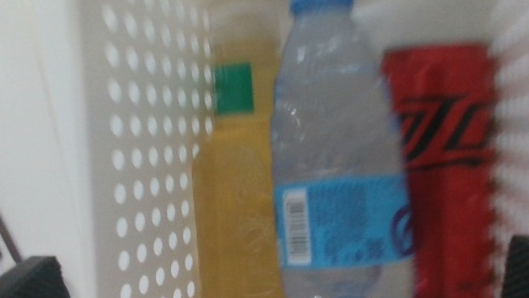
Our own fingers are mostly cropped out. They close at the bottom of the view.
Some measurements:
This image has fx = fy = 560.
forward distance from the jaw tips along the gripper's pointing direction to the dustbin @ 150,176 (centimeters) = 14.9
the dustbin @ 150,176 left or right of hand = left
